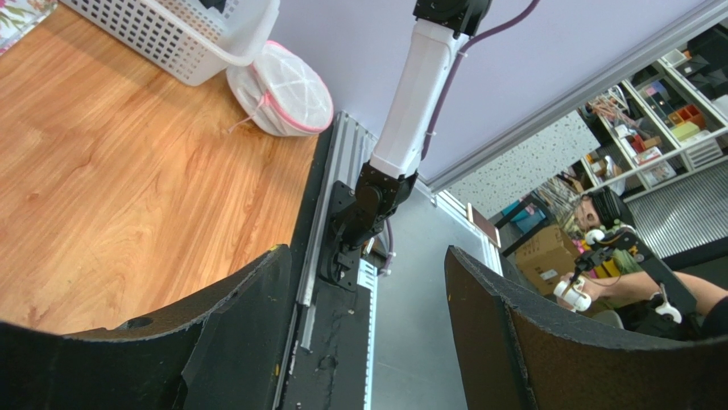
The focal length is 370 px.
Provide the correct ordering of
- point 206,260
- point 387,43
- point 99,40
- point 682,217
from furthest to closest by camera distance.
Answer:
point 682,217, point 387,43, point 99,40, point 206,260

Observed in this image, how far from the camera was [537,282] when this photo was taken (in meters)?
3.51

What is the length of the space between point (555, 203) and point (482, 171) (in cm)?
172.6

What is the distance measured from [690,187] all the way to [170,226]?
4993 millimetres

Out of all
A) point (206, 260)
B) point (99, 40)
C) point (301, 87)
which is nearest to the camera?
point (206, 260)

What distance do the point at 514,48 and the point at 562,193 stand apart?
379.8 centimetres

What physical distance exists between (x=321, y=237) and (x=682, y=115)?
15.942 feet

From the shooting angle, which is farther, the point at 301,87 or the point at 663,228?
the point at 663,228

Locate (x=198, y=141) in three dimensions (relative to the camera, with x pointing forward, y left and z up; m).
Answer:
(0.494, 0.229, 0.090)

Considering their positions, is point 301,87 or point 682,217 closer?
point 301,87

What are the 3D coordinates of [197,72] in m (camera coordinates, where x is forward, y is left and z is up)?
(0.490, 0.229, 0.182)

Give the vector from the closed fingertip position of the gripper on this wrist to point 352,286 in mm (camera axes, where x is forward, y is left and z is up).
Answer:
(410, 24, -99)

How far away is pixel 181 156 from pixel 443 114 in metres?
0.53

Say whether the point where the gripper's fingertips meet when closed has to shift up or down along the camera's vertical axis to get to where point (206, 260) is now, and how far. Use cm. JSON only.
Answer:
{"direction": "down", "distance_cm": 4.1}

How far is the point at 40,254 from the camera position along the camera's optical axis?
0.32 m

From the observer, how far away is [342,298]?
0.54 metres

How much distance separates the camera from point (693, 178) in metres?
3.87

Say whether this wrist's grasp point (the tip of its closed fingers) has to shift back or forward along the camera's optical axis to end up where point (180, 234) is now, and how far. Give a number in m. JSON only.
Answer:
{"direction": "forward", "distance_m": 0.266}

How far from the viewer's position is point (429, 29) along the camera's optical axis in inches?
16.56

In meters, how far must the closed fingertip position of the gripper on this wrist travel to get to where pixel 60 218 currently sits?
0.34

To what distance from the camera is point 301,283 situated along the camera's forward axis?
0.51m

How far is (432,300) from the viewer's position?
2.306 feet

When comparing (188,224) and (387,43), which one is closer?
(188,224)

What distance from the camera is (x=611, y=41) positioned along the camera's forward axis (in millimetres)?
669

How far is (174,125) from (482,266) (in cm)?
47.7

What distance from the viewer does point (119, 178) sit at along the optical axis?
0.40 m

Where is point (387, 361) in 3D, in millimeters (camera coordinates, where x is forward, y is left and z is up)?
(543, -27, -225)
